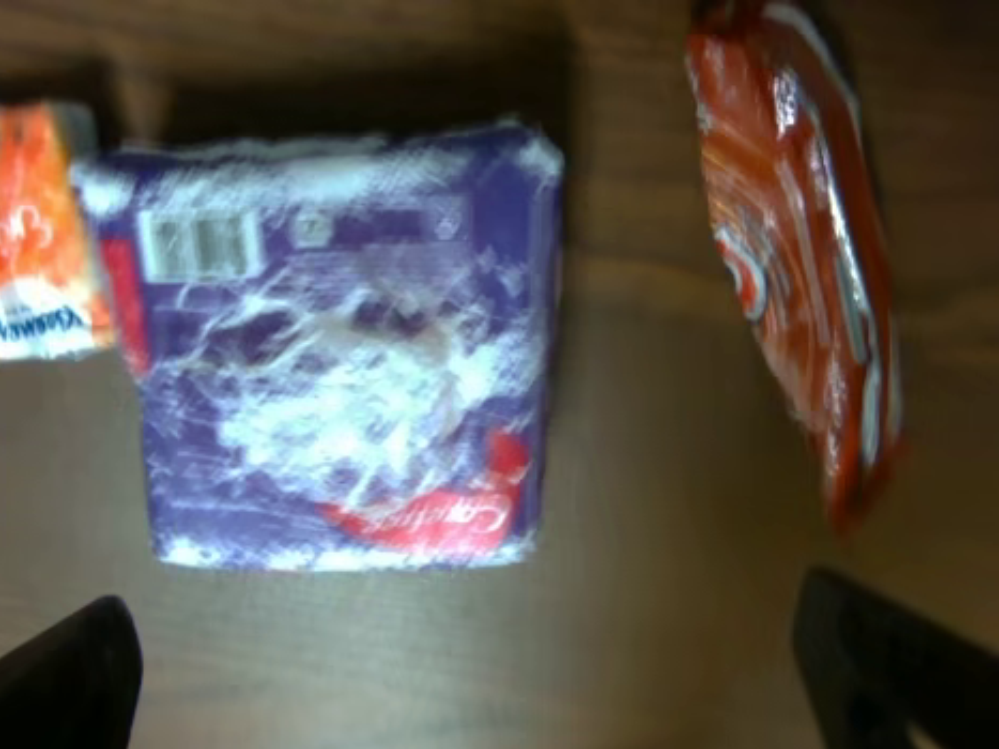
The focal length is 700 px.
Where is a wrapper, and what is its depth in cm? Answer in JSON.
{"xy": [330, 268], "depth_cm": 17.7}
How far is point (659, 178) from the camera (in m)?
0.225
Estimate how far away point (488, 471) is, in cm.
19.2
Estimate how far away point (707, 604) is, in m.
0.283
